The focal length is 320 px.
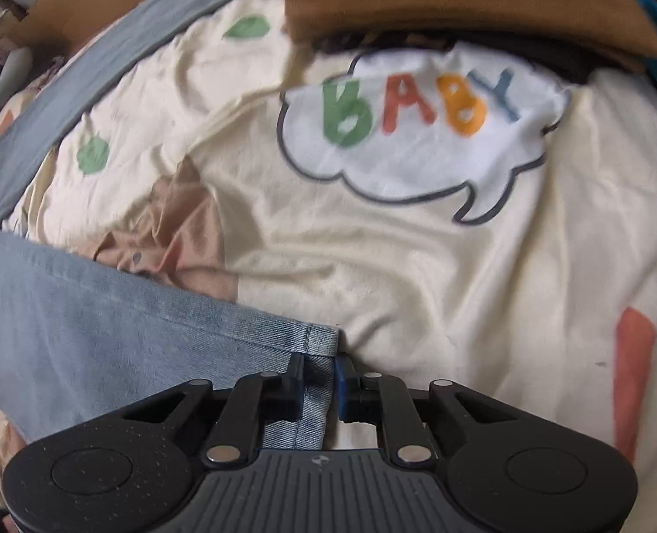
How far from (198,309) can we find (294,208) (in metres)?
0.08

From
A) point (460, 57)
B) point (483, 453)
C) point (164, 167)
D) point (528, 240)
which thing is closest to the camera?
point (483, 453)

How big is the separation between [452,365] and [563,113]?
0.527 feet

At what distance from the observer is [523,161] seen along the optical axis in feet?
0.45

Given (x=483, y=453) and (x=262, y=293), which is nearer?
(x=483, y=453)

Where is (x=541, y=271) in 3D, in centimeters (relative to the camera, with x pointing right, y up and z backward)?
(10.1, -0.1, -12.9)

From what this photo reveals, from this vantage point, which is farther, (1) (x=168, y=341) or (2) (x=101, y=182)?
(2) (x=101, y=182)

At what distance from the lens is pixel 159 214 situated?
0.19 meters

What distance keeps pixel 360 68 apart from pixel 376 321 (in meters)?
0.16

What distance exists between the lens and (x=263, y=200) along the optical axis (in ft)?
0.59

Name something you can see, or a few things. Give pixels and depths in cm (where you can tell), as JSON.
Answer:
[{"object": "brown folded garment", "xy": [477, 18]}, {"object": "jeans", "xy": [106, 305], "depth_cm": 19.4}]

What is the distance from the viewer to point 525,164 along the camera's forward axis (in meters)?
0.14

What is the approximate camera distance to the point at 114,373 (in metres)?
0.18

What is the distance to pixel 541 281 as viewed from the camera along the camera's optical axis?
12.8 centimetres

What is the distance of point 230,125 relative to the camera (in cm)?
18.1

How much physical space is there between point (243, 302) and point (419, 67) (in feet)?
0.57

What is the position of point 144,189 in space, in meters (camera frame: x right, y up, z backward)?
(-0.134, 0.058, -0.206)

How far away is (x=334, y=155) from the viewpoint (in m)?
0.17
